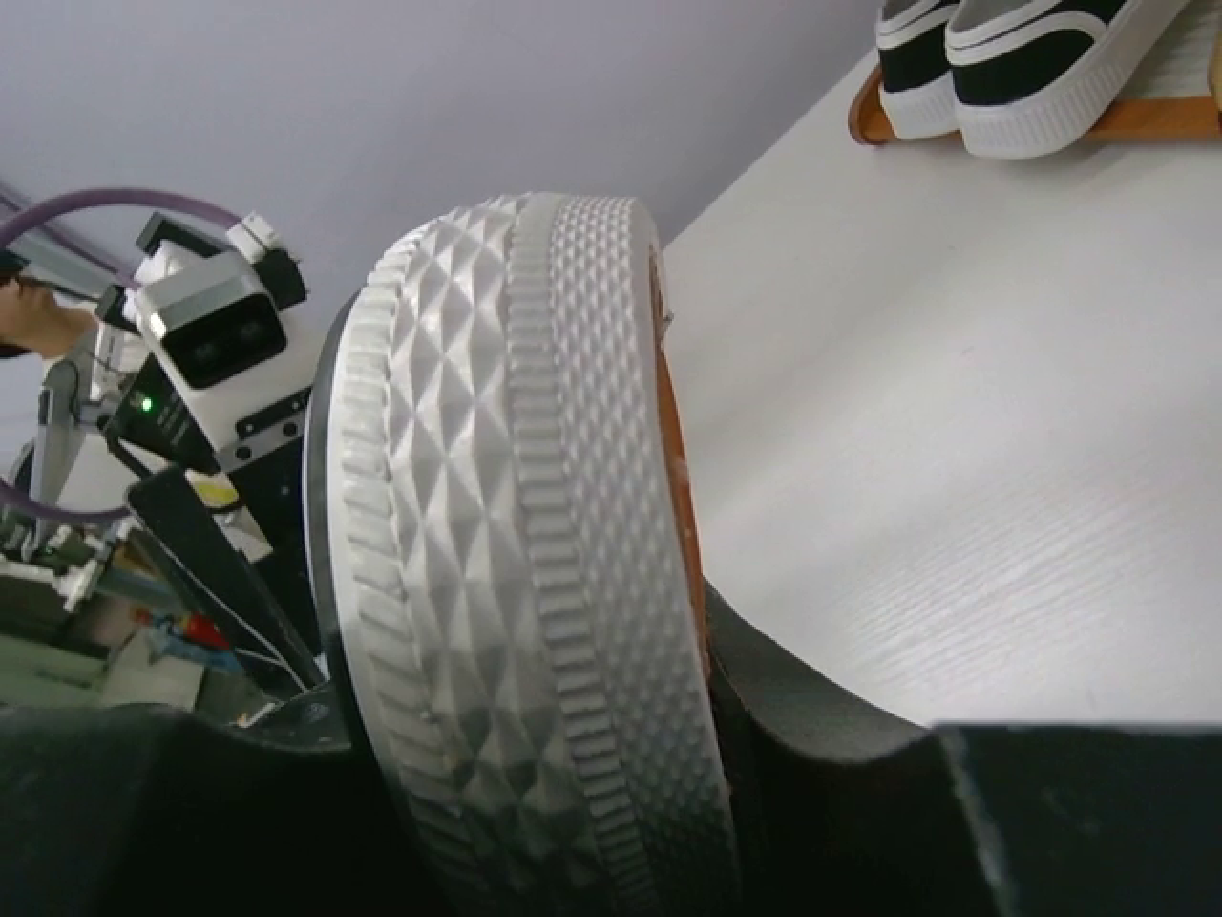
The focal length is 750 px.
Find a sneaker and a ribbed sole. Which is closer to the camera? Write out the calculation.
Sneaker: at (1041, 67), depth ≈ 39.3 cm
Ribbed sole: at (919, 113), depth ≈ 48.4 cm
Comparison: 39.3 < 48.4
Answer: sneaker
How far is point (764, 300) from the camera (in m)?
0.614
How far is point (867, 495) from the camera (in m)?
0.456
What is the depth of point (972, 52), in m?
0.400
